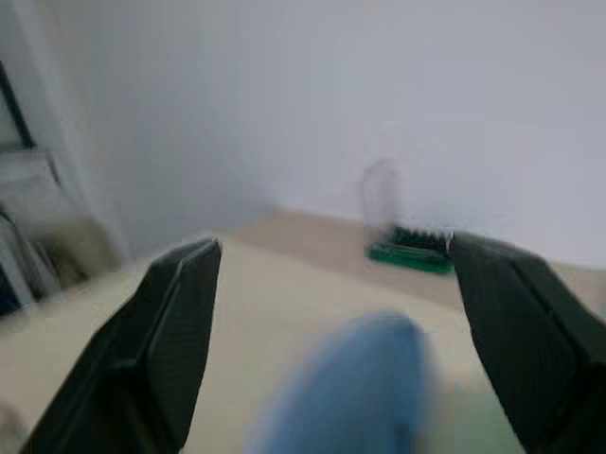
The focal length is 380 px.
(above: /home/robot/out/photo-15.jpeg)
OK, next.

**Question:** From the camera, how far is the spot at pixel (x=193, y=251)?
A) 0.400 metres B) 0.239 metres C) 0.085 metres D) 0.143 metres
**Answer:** C

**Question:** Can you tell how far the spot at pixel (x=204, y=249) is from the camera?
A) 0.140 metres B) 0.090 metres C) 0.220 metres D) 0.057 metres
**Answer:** B

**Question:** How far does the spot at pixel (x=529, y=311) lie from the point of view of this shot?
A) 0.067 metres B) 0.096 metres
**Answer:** A

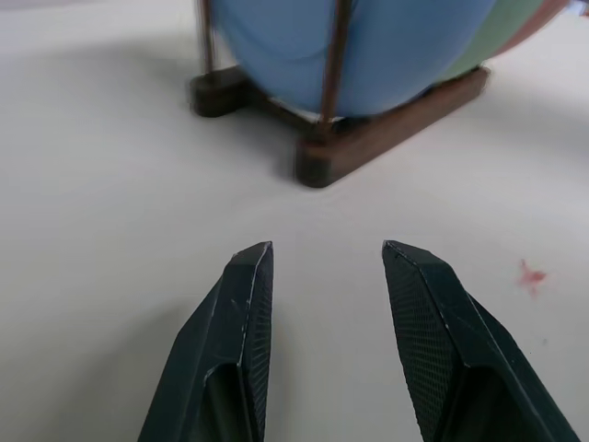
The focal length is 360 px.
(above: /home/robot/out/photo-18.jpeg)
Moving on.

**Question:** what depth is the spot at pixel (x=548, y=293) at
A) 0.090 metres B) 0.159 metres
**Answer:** B

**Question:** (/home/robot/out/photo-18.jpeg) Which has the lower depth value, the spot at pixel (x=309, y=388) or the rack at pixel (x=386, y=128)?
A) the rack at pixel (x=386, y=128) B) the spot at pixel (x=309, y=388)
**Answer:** B

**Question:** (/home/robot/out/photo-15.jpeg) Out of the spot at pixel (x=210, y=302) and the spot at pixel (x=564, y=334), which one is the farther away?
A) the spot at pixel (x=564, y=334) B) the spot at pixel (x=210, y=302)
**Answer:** B

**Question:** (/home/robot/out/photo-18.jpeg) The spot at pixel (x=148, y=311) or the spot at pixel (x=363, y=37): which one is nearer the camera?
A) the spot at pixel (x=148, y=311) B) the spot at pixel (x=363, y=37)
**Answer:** A

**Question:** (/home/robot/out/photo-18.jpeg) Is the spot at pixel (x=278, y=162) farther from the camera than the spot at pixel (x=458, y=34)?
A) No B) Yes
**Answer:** B

